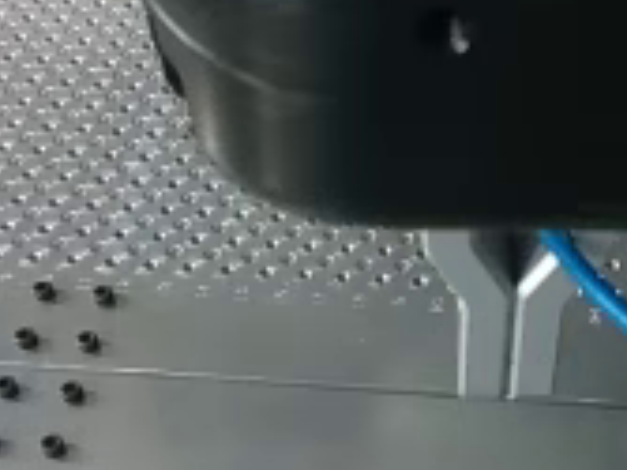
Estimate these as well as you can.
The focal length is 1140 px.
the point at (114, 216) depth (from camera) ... 627 mm
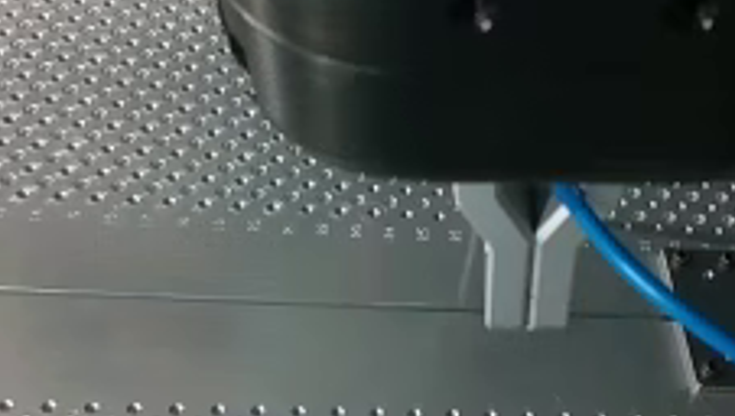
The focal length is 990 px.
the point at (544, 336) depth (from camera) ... 548 mm
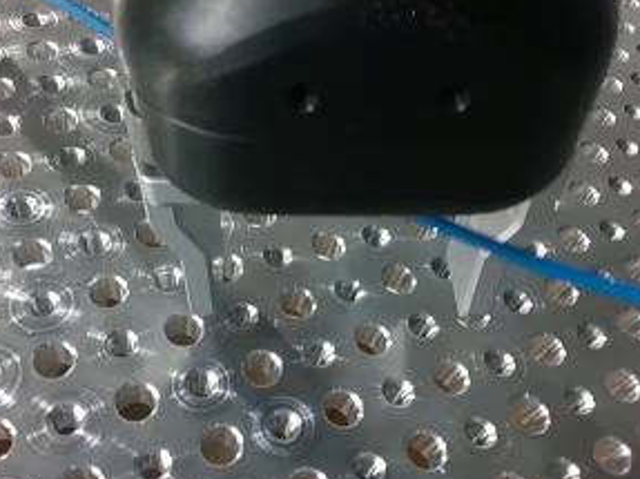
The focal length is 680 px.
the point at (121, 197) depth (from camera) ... 172 mm
